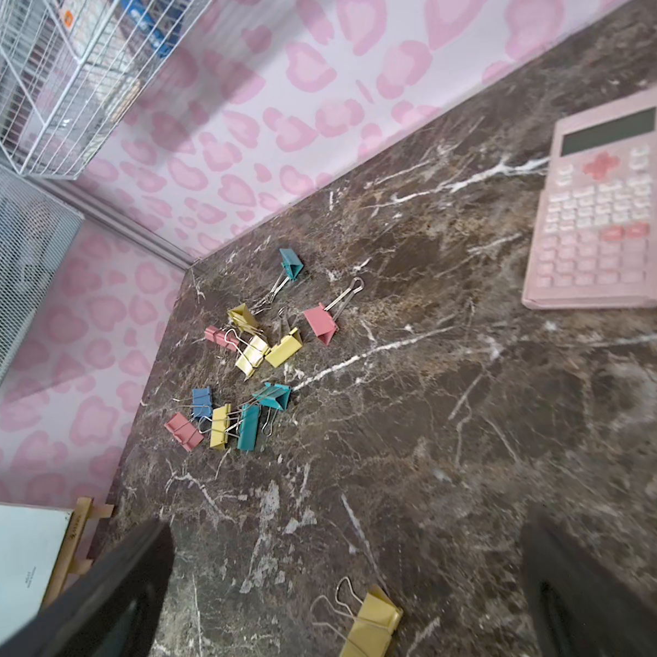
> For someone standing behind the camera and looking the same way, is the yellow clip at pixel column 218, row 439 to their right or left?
Left
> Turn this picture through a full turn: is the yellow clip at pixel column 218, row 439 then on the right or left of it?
Left
